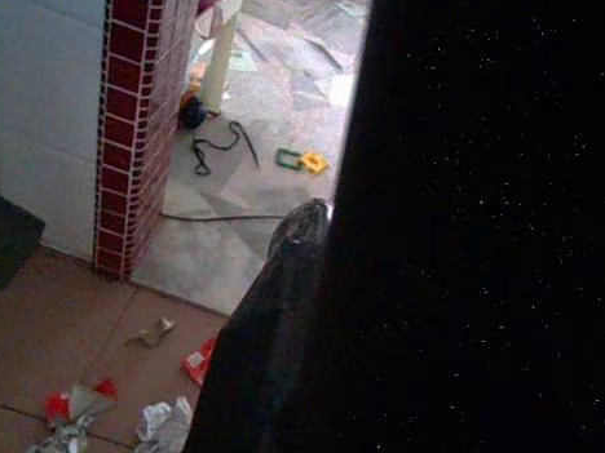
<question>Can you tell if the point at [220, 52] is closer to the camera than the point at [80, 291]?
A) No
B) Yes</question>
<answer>A)</answer>
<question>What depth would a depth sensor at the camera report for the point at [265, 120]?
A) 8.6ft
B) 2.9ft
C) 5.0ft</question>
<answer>C)</answer>
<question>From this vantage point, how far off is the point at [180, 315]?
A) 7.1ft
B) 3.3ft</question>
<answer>B)</answer>
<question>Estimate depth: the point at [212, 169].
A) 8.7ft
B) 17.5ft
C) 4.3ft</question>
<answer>C)</answer>
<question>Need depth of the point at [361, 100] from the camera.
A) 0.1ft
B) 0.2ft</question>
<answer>B)</answer>
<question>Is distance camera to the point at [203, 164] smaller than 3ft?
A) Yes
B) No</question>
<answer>B)</answer>
